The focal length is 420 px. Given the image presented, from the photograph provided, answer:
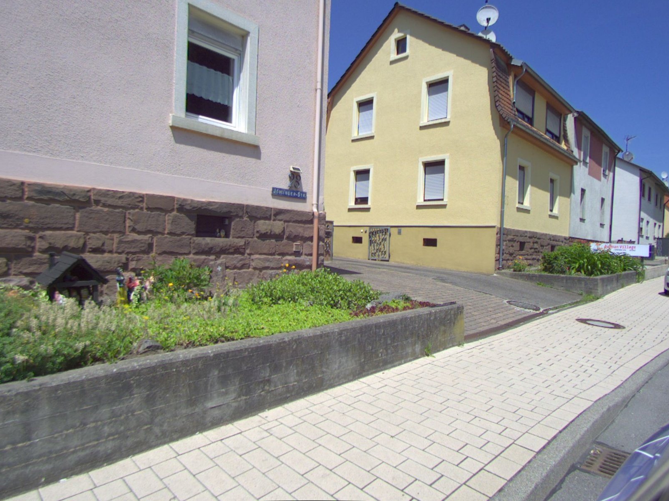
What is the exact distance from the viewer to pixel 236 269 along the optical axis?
251 inches

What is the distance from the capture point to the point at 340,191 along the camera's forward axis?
1832cm

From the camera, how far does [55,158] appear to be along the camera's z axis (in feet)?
15.1

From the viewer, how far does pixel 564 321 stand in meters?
7.77

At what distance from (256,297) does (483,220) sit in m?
11.1

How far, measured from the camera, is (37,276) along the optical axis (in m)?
4.18

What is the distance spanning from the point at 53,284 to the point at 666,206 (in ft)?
179

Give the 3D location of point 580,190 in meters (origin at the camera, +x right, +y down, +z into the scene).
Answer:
(11.70, -2.76, 20.31)

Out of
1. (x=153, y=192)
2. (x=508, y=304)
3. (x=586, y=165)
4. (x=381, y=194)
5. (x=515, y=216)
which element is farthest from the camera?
(x=586, y=165)

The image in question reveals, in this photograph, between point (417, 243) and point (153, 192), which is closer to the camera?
point (153, 192)

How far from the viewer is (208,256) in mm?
5984

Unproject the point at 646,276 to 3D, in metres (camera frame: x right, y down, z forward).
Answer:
(11.86, 0.96, 16.39)

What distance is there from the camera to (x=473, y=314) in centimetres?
759

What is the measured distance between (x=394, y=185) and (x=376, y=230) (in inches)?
73.1

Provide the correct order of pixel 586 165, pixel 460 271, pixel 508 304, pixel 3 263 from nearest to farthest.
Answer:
pixel 3 263 → pixel 508 304 → pixel 460 271 → pixel 586 165

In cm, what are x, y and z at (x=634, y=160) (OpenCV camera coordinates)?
(2338, -678, 3343)

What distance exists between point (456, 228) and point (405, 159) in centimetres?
339

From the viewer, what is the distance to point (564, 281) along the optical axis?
12.3 metres

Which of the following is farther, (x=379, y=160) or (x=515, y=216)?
(x=379, y=160)

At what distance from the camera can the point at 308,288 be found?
16.4ft

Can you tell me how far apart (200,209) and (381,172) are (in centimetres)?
1184

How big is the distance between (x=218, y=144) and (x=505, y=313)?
19.7 feet

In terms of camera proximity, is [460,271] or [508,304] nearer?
[508,304]
